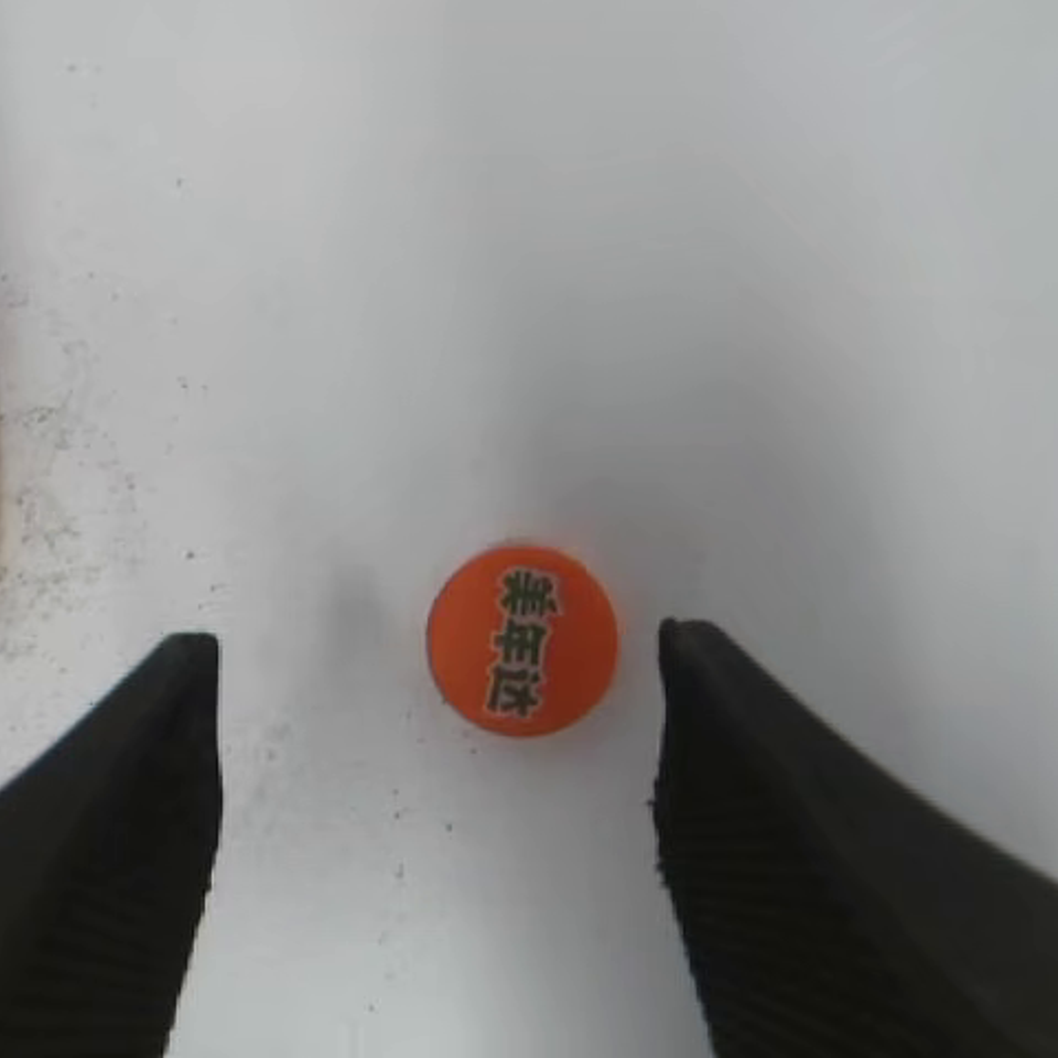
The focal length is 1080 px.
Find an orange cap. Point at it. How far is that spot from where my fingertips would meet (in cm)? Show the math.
Where the fingertips would meet: pixel (440, 715), depth ≈ 12.1 cm
Orange cap: pixel (521, 633), depth ≈ 15.6 cm
Ahead = object depth - fingertip depth = 15.6 - 12.1 = 3.5 cm
Right of the fingertips ≈ 1.1 cm
Down from the fingertips ≈ -0.5 cm
Total distance = sqrt(ahead^2 + right^2 + down^2) = sqrt(3.5^2 + 1.1^2 + (-0.5)^2) = 3.7 cm
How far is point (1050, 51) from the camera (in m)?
0.164
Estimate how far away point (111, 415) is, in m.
0.178
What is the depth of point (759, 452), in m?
0.165
